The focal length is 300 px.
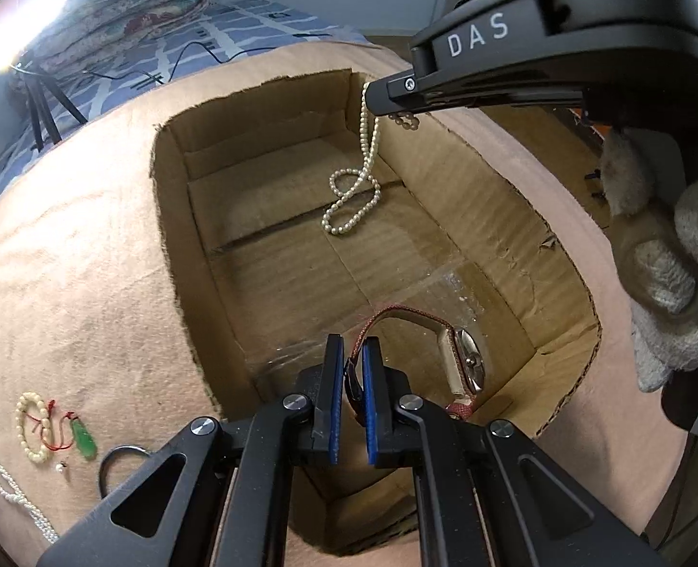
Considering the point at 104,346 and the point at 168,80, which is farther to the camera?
the point at 168,80

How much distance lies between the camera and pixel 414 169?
0.206m

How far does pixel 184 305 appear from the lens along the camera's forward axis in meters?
0.105

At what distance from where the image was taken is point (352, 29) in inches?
18.13

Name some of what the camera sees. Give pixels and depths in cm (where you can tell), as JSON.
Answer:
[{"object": "dark ring", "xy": [122, 466]}, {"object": "open cardboard box", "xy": [263, 125], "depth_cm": 20.8}, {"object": "bead bracelet", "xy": [30, 427]}, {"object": "green pendant", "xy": [84, 442]}, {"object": "watch", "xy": [465, 360], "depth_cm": 12.3}, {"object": "pearl necklace", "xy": [360, 187]}]

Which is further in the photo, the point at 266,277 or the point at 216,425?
the point at 266,277

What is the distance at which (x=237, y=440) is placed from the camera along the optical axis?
0.068 meters

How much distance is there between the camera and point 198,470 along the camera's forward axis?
51mm

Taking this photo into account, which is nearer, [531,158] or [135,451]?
[135,451]

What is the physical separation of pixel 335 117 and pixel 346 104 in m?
0.016

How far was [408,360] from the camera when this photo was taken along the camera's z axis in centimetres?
15.7

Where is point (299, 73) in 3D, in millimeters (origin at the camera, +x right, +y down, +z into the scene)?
(-65, -273, 314)

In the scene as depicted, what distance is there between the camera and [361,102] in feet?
0.714

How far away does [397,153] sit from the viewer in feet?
0.698

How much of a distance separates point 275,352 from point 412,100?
0.469 ft

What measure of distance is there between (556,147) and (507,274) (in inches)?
46.61

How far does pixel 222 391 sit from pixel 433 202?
18.0cm

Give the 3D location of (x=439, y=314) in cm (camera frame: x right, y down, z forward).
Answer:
(5.3, 1.9, 16.9)
